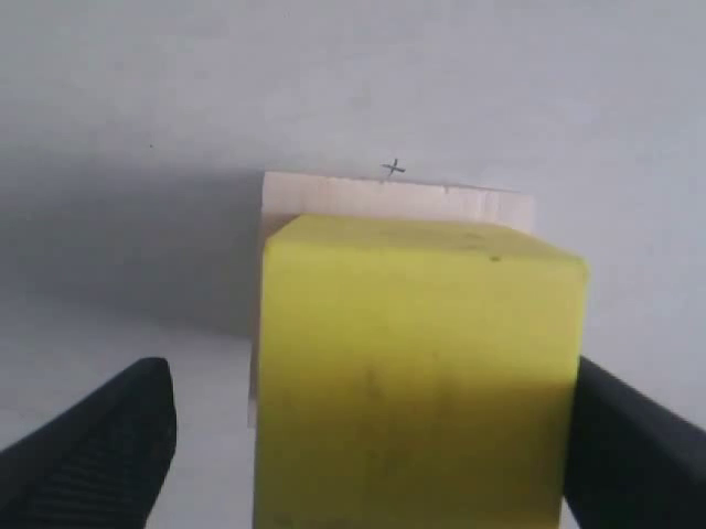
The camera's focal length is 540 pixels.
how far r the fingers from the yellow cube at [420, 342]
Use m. 0.028 m.
